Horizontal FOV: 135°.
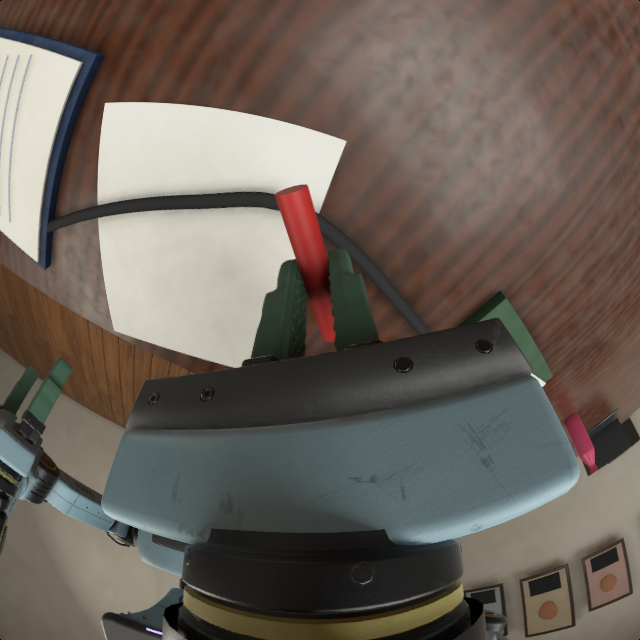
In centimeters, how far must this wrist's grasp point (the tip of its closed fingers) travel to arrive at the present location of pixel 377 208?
17.7

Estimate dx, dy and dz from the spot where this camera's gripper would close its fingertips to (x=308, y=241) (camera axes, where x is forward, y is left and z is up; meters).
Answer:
(-0.027, 0.004, 0.008)

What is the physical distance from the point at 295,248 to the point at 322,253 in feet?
0.044

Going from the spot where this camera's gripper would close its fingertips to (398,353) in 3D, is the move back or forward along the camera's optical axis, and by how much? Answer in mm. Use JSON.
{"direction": "back", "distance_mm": 88}

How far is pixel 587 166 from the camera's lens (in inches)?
8.05

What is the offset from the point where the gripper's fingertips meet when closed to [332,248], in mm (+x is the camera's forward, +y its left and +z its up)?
(165, -16, 57)

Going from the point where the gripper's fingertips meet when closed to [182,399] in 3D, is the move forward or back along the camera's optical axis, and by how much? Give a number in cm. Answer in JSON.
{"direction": "back", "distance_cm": 8.3}

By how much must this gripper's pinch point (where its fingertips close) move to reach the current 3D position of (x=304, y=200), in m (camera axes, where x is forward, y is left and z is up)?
(-0.038, 0.005, 0.024)

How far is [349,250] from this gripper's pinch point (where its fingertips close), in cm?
15.8

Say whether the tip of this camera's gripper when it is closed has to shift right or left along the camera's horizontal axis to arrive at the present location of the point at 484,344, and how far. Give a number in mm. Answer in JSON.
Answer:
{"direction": "right", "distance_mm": 41}

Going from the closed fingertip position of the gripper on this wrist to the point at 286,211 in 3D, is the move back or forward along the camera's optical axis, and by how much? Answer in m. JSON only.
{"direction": "back", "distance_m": 0.036}

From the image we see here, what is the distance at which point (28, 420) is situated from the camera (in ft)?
0.434

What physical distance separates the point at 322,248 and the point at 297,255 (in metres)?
0.013

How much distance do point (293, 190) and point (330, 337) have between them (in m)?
0.086

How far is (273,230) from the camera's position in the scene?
299mm

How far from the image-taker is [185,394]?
0.068 metres

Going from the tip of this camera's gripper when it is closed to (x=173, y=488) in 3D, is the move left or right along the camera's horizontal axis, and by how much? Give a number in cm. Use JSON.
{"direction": "left", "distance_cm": 3.0}

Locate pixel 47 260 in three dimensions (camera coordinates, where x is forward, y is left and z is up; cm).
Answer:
(29.1, 46.8, 10.2)

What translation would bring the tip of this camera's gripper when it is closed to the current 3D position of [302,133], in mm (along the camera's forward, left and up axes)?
(80, 16, 160)

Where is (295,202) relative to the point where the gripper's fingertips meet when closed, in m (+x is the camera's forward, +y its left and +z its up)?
(-0.040, 0.009, 0.023)
